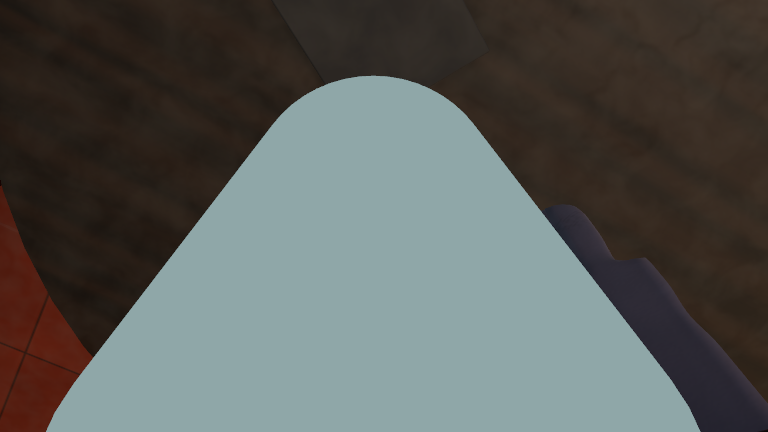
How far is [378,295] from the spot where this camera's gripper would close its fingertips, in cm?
0.9

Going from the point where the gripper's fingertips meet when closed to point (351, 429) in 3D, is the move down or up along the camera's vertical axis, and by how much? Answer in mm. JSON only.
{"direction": "down", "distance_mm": 22}

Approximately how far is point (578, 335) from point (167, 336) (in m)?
0.058

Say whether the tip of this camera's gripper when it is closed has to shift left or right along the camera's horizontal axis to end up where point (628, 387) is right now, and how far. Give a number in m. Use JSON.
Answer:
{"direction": "right", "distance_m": 0.025}

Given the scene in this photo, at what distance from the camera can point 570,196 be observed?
663 mm

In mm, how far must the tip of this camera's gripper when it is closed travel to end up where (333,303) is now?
18

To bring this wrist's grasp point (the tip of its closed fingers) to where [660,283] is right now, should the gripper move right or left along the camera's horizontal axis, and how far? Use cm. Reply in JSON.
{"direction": "right", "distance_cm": 4.0}

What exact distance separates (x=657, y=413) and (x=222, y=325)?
7.7 centimetres

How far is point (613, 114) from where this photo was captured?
24.88 inches

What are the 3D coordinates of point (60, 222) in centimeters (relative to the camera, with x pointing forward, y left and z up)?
(66.7, 31.3, -0.6)

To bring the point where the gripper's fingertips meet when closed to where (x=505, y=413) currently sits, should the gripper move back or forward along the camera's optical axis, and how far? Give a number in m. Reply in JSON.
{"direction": "back", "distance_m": 0.036}

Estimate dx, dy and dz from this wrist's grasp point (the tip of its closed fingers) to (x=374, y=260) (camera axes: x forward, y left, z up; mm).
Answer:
(-97, 4, 13)

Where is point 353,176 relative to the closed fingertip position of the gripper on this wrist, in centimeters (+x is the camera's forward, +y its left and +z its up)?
(-7.6, 0.6, 2.1)

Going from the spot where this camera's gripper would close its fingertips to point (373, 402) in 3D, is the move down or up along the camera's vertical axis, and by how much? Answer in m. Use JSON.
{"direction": "down", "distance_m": 0.019}

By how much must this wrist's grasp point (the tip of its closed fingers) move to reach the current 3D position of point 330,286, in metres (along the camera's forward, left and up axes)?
(0.007, 0.015, 0.001)

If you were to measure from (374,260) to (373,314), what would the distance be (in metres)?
0.108

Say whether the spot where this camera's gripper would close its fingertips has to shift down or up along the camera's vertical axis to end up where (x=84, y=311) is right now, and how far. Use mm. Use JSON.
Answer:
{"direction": "down", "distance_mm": 81}

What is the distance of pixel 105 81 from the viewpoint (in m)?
0.615

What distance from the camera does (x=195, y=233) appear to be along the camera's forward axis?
0.080 metres

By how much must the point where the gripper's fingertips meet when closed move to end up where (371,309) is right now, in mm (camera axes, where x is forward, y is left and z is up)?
(9, 6, -5)
